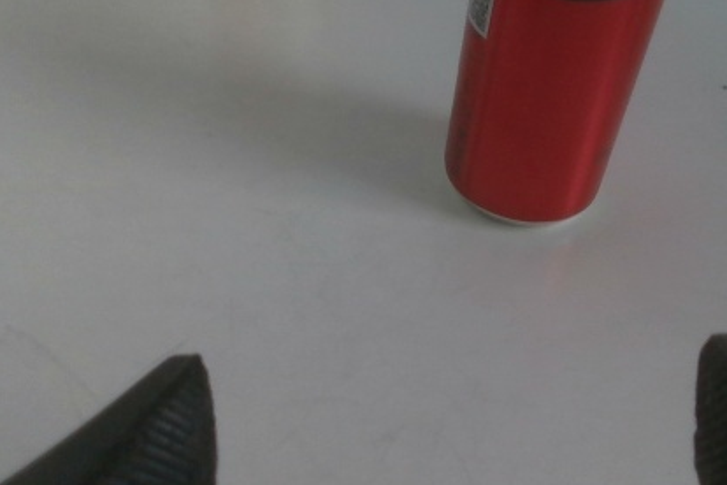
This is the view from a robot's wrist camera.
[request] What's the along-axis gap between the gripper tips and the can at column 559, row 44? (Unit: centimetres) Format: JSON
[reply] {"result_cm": 12.7}
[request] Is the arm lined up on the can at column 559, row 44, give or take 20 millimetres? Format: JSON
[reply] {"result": false}
